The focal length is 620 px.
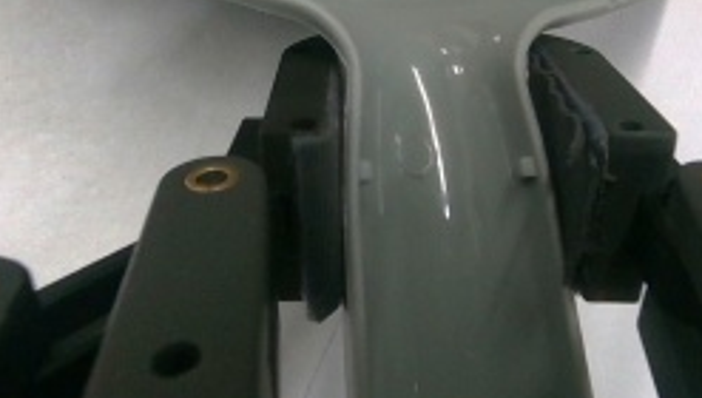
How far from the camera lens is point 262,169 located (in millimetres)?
81

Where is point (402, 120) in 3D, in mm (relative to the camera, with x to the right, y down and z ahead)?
(8, -12, 94)

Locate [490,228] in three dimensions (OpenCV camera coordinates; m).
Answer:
(0.020, 0.004, 0.087)

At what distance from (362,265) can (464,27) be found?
0.152 feet

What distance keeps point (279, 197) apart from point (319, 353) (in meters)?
0.046

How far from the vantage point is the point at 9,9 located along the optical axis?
0.116 m

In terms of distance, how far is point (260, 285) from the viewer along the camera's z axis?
63mm

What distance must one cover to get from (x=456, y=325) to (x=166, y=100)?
0.230ft

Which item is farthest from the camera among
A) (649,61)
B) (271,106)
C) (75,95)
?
(649,61)

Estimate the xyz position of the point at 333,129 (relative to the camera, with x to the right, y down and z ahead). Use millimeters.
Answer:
(-2, -10, 84)

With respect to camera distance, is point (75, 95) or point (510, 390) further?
point (75, 95)

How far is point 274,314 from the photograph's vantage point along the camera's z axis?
0.067 meters

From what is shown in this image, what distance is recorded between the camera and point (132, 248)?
0.265 feet

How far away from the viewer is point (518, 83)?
94mm

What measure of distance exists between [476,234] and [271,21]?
0.059 meters

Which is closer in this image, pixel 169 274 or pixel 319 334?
pixel 169 274

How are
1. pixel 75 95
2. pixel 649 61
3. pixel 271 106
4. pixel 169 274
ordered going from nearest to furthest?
1. pixel 169 274
2. pixel 271 106
3. pixel 75 95
4. pixel 649 61

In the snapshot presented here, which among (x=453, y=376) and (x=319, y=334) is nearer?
(x=453, y=376)

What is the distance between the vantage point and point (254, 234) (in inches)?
2.72

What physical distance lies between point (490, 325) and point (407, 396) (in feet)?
0.046

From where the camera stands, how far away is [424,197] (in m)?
0.090

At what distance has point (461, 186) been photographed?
0.090m

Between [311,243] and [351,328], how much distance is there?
0.013 metres
